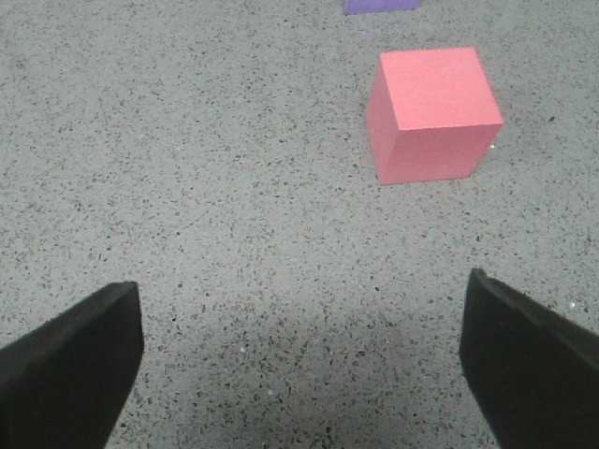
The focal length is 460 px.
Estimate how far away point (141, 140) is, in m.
0.312
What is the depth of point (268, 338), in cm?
25.1
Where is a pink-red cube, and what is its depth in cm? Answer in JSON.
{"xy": [433, 116], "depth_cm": 25.6}
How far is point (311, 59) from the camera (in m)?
0.352
